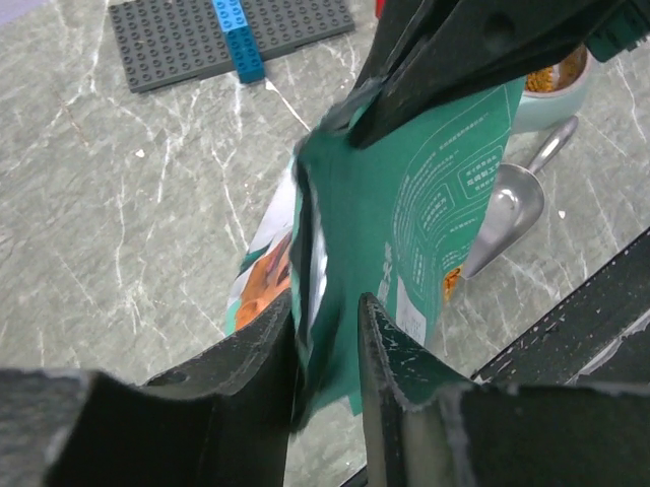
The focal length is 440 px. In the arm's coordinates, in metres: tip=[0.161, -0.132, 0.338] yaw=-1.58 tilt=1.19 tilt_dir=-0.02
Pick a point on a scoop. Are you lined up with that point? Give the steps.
Scoop: at (515, 208)
Where the gripper would land if lowered vertically: (333, 355)
Error right in the image ≈ 0.207 m
Error up in the image ≈ 0.166 m
Image right, in the arm's axes = (cos(yaw), sin(yaw)) = (cos(-1.58), sin(-1.58)) = (-0.009, -1.000)
Image up, in the arm's axes = (-sin(yaw), cos(yaw)) = (1.000, -0.009)
Move = error right * image right + error up * image up = 0.207 * (-0.009, -1.000) + 0.166 * (1.000, -0.009) = (0.164, -0.208) m
Target = tip + move = (0.161, -0.132) + (0.164, -0.208) = (0.325, -0.340) m
Length of the move = sqrt(0.164^2 + (-0.208)^2) = 0.265 m
Lined up (within 0.02 m)? 0.265 >= 0.02, so no
